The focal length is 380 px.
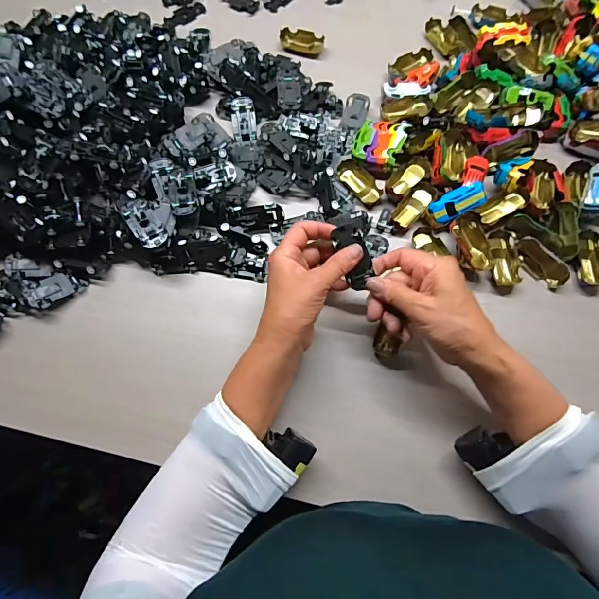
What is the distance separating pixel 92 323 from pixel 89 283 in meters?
0.049

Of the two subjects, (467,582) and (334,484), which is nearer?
(467,582)

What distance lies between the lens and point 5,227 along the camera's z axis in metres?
0.417

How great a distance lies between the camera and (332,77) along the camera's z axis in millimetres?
531

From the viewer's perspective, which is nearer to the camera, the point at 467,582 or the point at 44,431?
the point at 467,582

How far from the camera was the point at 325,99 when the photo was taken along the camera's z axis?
0.512 m

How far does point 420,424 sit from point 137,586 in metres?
0.280

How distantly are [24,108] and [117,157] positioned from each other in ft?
0.341

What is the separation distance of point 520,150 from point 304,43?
0.334 m

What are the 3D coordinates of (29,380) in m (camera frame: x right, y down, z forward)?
(-0.306, 0.093, 0.435)

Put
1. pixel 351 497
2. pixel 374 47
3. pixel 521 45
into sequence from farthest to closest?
pixel 374 47 > pixel 521 45 > pixel 351 497

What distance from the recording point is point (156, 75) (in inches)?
18.95

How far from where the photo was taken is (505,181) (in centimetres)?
44.5

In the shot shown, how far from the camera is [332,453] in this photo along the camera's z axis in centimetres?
39.8

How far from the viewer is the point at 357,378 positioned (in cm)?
42.5

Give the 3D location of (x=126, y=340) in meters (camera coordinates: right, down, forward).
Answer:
(-0.200, 0.047, 0.443)

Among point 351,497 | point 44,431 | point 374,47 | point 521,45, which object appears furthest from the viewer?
point 374,47

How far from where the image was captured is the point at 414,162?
475 mm

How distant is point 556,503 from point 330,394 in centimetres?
21.5

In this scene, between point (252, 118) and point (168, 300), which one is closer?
point (168, 300)

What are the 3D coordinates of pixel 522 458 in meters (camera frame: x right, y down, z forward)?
(0.184, 0.131, 0.316)

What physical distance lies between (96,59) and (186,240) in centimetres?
28.7

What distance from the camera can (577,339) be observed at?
1.412ft
